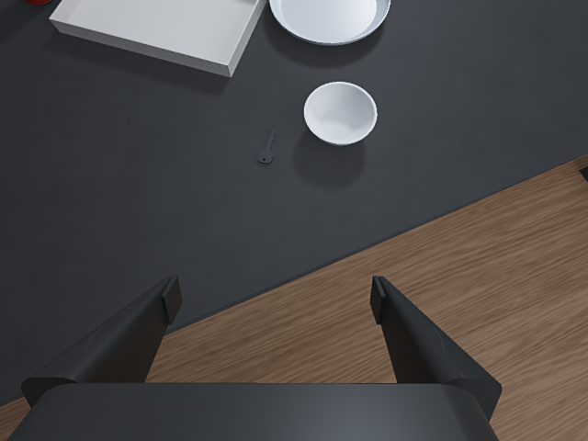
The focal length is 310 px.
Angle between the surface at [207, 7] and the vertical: 90 deg
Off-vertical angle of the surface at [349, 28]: 90 deg
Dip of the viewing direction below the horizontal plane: 73 deg
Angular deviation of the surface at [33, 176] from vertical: 90 deg
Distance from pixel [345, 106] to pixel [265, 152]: 133 millimetres
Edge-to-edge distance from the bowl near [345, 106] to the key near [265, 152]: 46 millimetres
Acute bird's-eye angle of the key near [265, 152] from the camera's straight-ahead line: 18 deg
